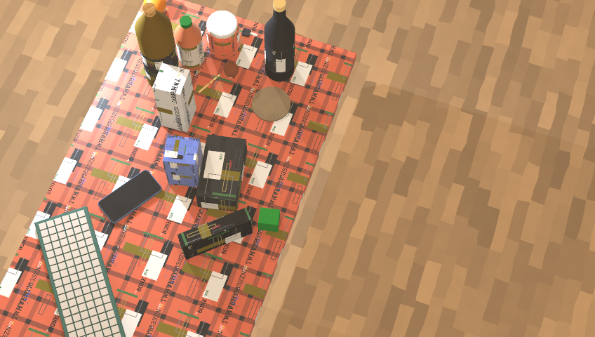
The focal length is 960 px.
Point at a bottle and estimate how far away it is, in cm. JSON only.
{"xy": [279, 44], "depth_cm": 234.6}
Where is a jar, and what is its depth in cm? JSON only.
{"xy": [223, 34], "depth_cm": 243.4}
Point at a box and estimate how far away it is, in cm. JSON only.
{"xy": [175, 97], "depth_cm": 228.4}
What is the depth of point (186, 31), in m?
2.379
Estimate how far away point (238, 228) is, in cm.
226.4
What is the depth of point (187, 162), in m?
2.259
